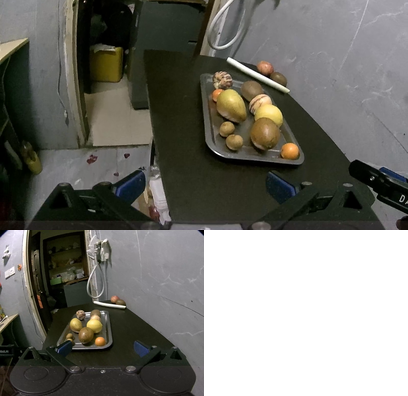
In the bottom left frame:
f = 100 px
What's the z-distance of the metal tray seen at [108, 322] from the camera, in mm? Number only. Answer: 433
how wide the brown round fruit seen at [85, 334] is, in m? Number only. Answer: 0.059
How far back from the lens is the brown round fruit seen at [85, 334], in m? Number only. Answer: 0.313
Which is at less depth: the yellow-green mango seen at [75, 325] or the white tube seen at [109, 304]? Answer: yellow-green mango
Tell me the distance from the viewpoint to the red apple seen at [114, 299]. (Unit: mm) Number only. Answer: 670
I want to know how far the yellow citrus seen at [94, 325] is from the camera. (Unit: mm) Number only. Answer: 361
